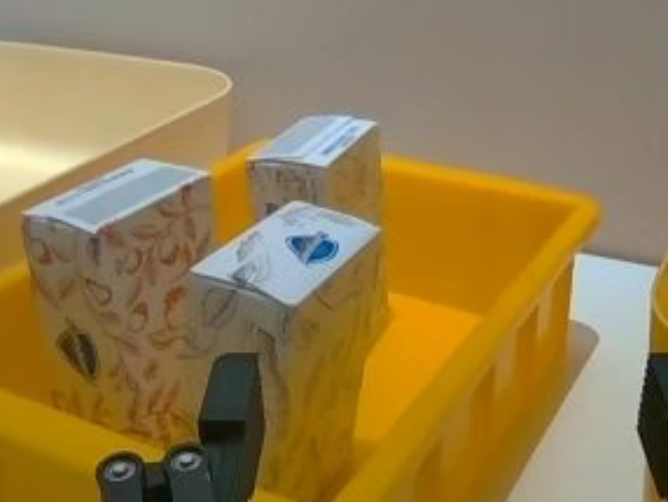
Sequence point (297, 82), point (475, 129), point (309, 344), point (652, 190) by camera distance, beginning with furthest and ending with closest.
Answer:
point (297, 82) → point (475, 129) → point (652, 190) → point (309, 344)

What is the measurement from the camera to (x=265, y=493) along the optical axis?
23.5cm

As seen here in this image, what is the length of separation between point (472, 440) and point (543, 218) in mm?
127

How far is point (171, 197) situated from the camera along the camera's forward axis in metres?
0.328

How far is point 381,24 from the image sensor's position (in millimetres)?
522

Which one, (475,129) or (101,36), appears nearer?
(475,129)

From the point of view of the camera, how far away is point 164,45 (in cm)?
60.0

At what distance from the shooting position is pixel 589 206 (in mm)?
396

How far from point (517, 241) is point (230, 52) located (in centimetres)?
24.9

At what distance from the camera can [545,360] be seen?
394mm

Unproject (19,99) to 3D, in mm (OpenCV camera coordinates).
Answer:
(-214, -105, 639)

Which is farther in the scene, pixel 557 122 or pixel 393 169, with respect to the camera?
pixel 557 122

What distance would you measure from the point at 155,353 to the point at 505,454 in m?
0.140

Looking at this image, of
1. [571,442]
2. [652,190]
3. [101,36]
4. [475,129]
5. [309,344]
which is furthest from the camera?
[101,36]

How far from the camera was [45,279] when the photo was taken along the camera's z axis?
320mm

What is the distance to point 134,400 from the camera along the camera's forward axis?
0.331m

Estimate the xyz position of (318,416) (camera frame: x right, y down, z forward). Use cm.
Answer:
(-0.4, 5.3, 30.1)

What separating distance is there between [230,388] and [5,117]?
537mm

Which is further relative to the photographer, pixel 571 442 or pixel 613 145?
pixel 613 145

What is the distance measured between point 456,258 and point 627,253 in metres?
0.128

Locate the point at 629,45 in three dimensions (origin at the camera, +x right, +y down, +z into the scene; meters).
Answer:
(0.154, -0.107, 0.464)

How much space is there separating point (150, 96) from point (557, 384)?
328mm

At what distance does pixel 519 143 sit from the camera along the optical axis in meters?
0.515
